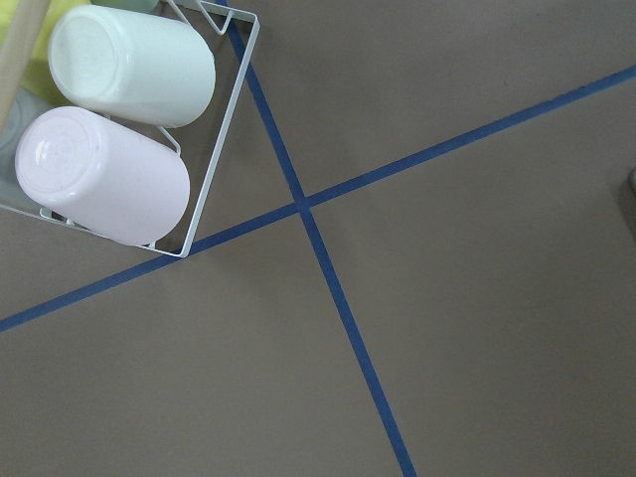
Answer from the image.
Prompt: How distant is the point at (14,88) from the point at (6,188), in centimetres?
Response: 6.4

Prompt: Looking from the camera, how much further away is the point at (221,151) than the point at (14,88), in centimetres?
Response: 16.4

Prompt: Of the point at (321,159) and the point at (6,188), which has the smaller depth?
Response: point at (6,188)

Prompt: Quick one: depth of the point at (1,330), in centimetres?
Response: 40.4

